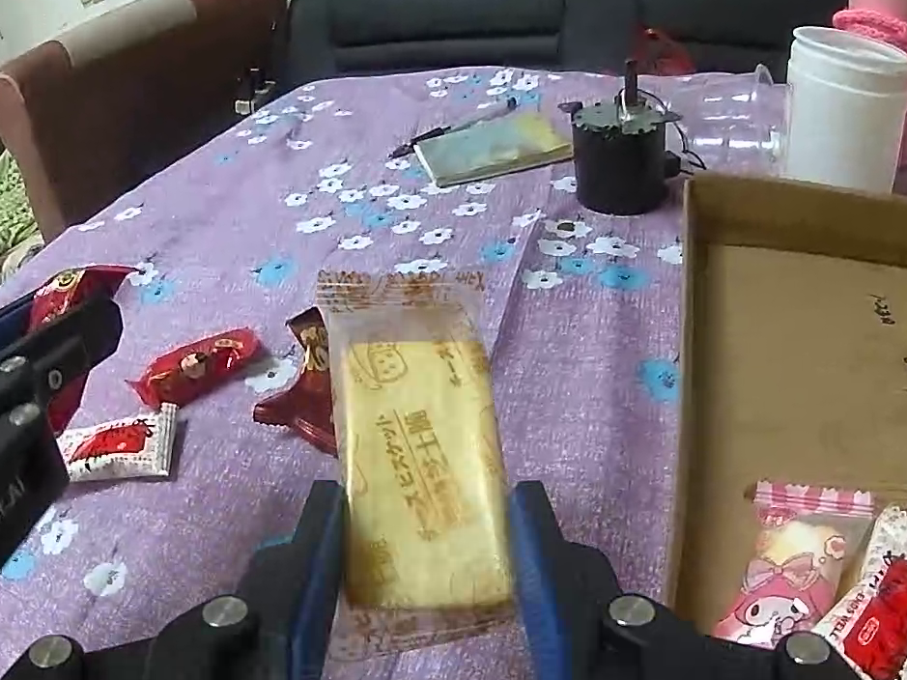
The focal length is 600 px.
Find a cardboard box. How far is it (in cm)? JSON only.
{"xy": [843, 322], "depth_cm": 22.0}
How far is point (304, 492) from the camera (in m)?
0.216
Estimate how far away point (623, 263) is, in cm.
28.9
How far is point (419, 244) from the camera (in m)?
0.338
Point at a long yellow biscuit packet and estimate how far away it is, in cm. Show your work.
Location: (419, 443)
Opposite edges: (341, 463), (499, 448)
Size in the image = √((499 - 341)² + (463 - 448)²) = 159 px
Real size ≈ 3.4 cm
Depth = focal length · real size / size in the image = 600 · 3.4 / 159 = 12.8 cm
